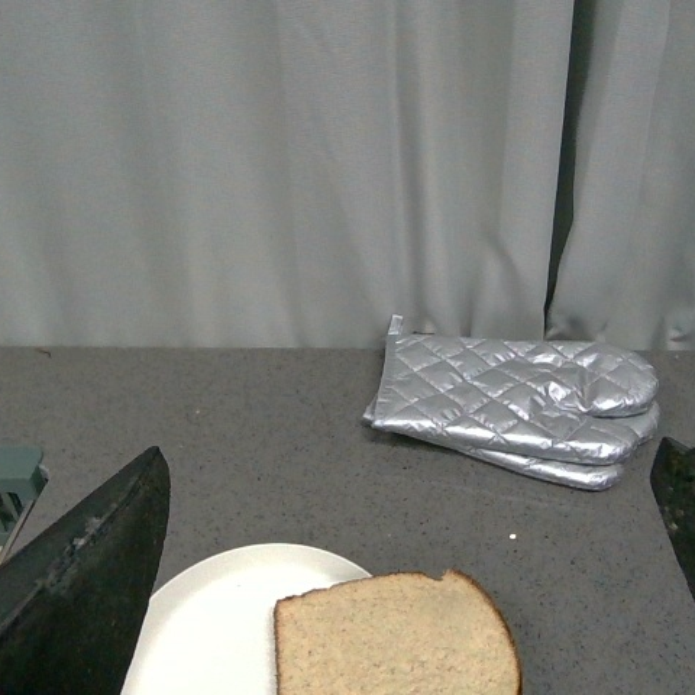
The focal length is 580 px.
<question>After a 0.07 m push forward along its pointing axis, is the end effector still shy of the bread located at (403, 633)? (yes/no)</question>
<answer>Yes</answer>
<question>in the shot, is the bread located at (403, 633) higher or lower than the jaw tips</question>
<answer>Lower</answer>
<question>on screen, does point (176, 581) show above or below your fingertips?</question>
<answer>Below</answer>
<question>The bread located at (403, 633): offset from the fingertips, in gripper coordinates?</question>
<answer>0.021 m to the right, 0.237 m down and 0.128 m forward</answer>
